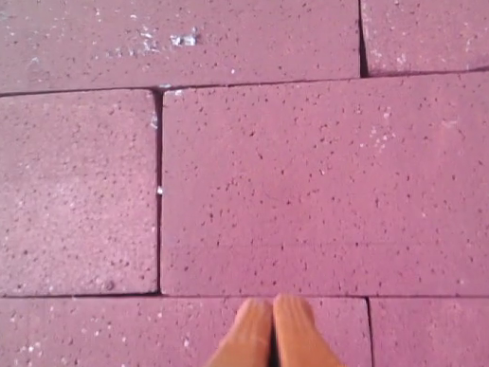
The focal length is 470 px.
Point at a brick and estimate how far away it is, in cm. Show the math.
Position in the image: (373, 185)
Opposite edges: (371, 80), (371, 293)
Size in pixels = 293 - 80 = 213 px
Real size ≈ 11.6 cm
Depth = focal length · real size / size in pixels = 470 · 11.6 / 213 = 25.6 cm
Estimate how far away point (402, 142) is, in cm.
25.3
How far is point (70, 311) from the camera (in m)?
0.263
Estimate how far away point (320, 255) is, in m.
0.251
